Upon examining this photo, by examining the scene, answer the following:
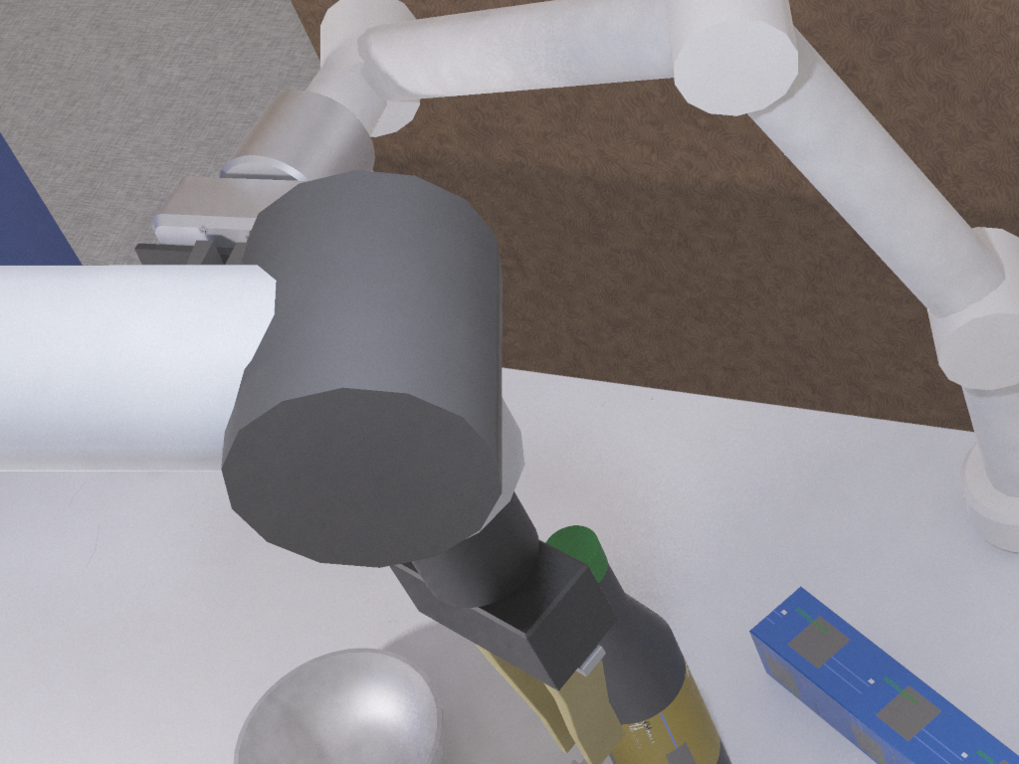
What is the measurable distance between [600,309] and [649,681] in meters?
0.94

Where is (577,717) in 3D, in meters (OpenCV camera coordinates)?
(0.030, 0.150, 1.188)

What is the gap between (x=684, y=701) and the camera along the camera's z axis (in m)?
1.42

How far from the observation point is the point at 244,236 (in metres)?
1.50

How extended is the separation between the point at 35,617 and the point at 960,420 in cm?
83.9

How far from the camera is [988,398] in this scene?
4.823 ft

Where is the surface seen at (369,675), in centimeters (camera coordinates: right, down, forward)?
(-8.4, 17.7, 160.4)

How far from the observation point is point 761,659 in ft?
5.04

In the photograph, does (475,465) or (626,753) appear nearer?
(475,465)

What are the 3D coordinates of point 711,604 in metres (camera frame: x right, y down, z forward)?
(0.121, 0.133, 1.595)

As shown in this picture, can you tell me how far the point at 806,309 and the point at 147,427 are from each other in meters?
1.24

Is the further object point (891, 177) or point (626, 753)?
point (626, 753)

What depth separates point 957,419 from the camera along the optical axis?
2222mm

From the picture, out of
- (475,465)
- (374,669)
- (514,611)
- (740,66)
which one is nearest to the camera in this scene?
(475,465)

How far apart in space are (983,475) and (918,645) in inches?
4.22

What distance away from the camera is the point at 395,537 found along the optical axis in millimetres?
1025

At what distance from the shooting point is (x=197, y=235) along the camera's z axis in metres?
1.52

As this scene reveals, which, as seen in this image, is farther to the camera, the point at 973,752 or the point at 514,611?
the point at 973,752

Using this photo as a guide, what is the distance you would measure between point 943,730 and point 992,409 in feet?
0.59

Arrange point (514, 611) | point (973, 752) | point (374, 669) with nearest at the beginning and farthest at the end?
1. point (514, 611)
2. point (973, 752)
3. point (374, 669)

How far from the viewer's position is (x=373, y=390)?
96.2 centimetres

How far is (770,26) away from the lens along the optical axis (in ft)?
4.11

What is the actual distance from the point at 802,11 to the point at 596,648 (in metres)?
0.88
